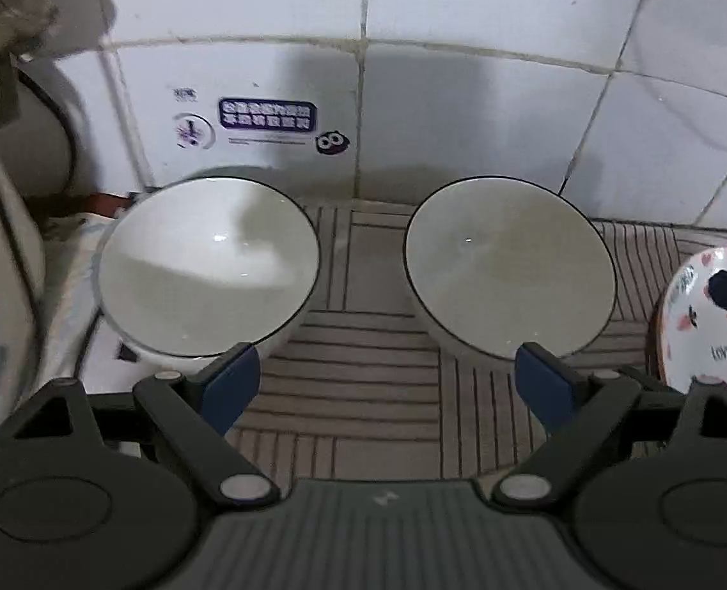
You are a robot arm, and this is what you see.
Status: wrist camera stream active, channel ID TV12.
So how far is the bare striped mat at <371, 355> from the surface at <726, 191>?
About 12 inches, straight-line.
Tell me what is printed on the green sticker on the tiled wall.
The sticker is purple and white, not green; its print is too blurry to read.
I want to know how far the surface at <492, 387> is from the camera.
10 inches from the camera.
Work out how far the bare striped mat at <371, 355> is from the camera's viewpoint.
It's roughly 10 inches from the lens.
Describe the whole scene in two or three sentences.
Two white bowls with dark rims sit side by side on a grey surface patterned with dark lines, in front of a white tiled wall with a purple and white sticker. Part of a patterned plate or dish shows at the right edge. A black gripper with blue pads is in the foreground.
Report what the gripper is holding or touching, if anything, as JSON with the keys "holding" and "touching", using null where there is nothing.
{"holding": null, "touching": null}
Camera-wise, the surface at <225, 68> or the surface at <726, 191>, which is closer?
The surface at <225, 68> is closer to the camera.
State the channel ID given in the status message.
The channel ID is TV12.
